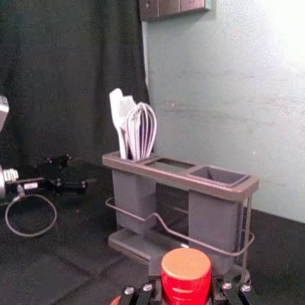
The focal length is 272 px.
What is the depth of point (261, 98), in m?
0.804
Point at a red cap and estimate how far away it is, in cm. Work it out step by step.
Pixel: (186, 278)
Opposite edges: (161, 279), (211, 279)
Apparent size = 211 - 161 = 50 px
Actual size ≈ 2.4 cm
Distance = focal length · actual size / apparent size = 272 · 2.4 / 50 = 13.1 cm
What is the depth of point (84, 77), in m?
0.926
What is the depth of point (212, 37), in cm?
83.6
